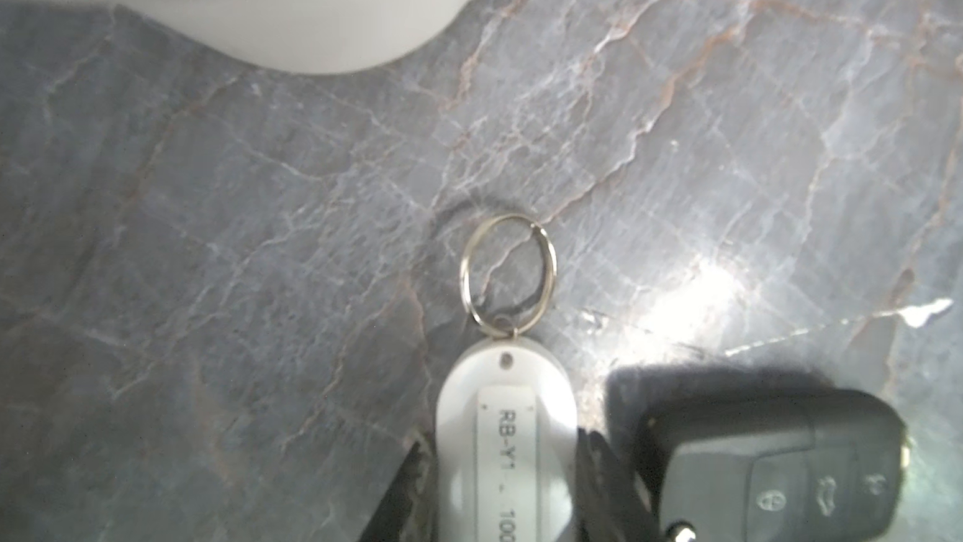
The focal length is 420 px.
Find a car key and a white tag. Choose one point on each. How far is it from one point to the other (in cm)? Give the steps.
Car key: at (769, 476), depth: about 9.1 cm
White tag: at (505, 439), depth: about 8.6 cm
Difference in the image plane: about 5.8 cm
Depth difference = 9.1 - 8.6 = 0.5 cm
Total distance = sqrt(difference in the image plane^2 + depth difference^2) = sqrt(5.8^2 + 0.5^2) = 5.8 cm
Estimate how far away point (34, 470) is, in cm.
8.9
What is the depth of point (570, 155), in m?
0.101
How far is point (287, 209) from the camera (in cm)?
9.4
